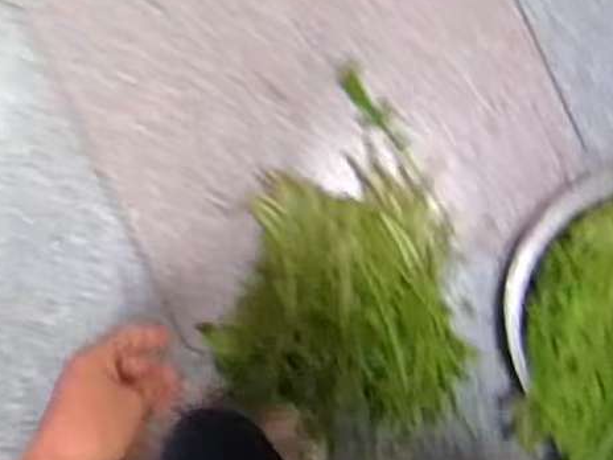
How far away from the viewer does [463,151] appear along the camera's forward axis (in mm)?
1148

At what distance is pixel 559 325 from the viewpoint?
105.3cm

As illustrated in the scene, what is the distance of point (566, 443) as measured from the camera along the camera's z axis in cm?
103.0

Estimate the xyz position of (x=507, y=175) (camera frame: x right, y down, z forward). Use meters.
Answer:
(0.258, -0.070, 1.149)

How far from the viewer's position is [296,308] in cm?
105.9

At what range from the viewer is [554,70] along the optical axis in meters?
1.143

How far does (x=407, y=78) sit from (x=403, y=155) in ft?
0.314

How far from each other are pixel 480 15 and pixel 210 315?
0.504 meters

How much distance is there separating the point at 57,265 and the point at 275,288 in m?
0.275

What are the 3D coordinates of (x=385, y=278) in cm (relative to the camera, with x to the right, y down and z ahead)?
(9.3, 5.6, 106.2)

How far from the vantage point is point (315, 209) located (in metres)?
1.070

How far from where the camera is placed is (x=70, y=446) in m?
0.552

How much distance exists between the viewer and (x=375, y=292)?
1.057 m

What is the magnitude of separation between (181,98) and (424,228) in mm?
334

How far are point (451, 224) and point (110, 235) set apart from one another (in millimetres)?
417

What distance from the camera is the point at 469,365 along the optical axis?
1.122 metres

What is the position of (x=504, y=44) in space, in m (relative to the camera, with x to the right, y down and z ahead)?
(0.252, -0.235, 1.146)

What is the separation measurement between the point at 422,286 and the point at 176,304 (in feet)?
0.998
